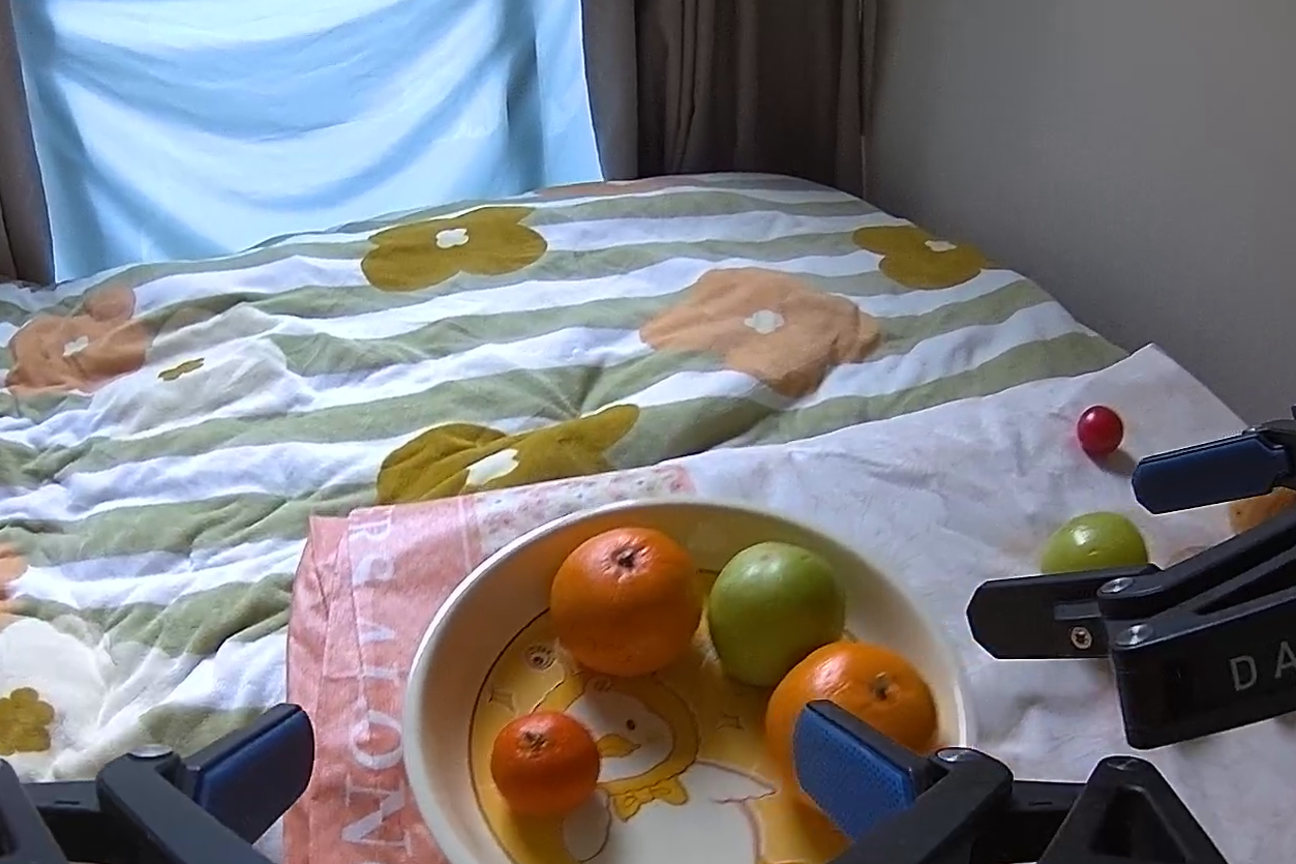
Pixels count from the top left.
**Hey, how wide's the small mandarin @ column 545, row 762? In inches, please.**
1.4

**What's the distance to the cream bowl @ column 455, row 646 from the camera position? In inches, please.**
11.2

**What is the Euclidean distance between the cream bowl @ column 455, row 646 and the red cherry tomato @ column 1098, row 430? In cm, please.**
39.5

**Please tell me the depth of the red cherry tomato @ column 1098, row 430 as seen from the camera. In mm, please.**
380

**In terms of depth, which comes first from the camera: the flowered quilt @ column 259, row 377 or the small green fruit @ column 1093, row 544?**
small green fruit

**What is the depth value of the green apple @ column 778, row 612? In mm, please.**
262

